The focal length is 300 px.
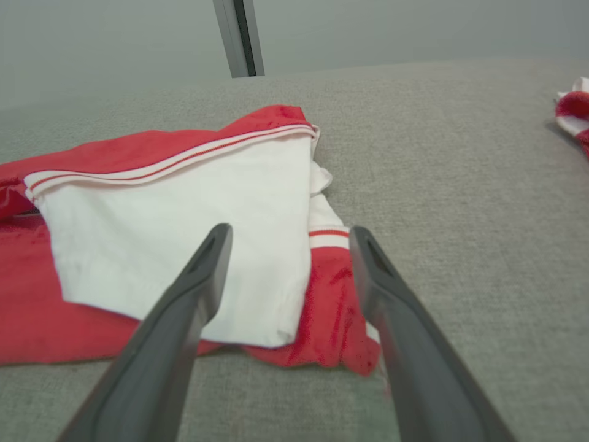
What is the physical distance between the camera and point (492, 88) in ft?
0.83

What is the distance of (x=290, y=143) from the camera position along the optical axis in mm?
188

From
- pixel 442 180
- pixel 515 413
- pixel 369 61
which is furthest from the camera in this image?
pixel 369 61

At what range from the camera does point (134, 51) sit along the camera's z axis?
59.5 cm

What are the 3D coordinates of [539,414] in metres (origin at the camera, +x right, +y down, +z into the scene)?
(0.081, 0.064, 0.096)

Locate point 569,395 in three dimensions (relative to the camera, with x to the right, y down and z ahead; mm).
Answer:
(94, 60, 99)

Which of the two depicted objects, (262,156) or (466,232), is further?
(262,156)

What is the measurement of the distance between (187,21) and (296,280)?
622mm

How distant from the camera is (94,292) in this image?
12.7 cm

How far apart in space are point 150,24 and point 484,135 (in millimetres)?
626

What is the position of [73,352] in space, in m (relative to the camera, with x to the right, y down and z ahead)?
(-0.091, 0.054, 0.122)

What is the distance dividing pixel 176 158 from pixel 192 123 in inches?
3.41

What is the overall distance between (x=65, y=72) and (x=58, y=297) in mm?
713

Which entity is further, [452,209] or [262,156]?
[262,156]

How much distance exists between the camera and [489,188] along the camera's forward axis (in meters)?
0.17

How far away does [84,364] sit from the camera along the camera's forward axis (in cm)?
12.3

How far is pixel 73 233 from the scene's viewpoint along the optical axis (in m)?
0.14

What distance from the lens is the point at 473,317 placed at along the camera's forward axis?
119 mm

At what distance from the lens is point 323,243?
141 mm

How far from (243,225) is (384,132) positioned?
124 mm

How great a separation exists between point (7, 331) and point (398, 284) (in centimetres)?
16.2

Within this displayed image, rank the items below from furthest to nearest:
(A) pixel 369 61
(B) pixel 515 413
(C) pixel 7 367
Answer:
1. (A) pixel 369 61
2. (C) pixel 7 367
3. (B) pixel 515 413

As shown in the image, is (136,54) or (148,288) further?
(136,54)
